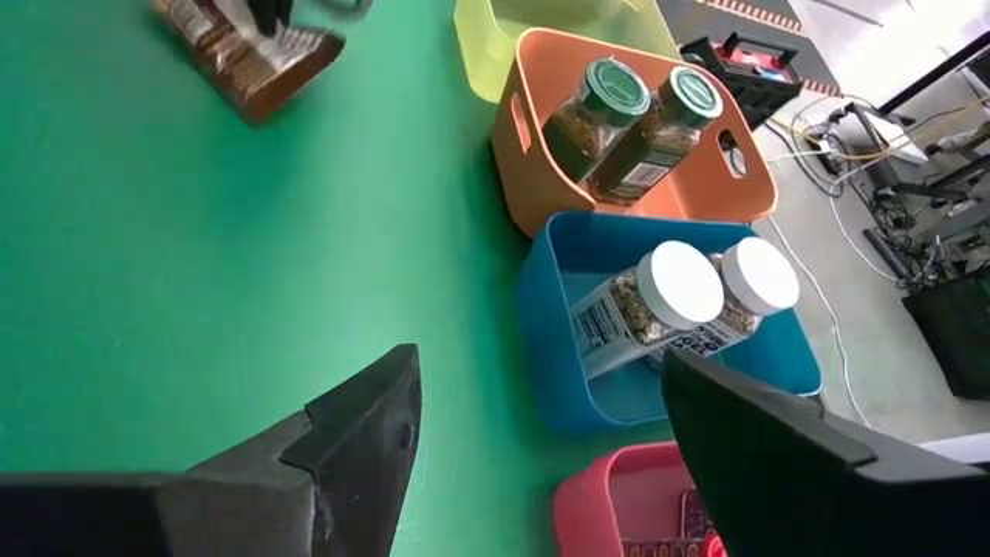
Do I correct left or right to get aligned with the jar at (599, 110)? Right
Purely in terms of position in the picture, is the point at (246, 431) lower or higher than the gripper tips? Lower
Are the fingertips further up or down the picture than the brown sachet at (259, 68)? Down
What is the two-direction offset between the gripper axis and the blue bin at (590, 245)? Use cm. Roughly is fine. 5 cm to the right, then 4 cm down
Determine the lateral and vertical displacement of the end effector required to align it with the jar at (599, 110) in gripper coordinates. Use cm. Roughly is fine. 5 cm to the right, then 5 cm up
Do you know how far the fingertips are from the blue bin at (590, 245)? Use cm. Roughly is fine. 23 cm
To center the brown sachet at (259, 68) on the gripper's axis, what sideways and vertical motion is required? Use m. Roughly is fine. 0.16 m to the left, then 0.07 m up
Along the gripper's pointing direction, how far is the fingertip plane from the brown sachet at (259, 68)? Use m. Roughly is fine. 0.23 m
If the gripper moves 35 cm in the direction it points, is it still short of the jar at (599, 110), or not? No
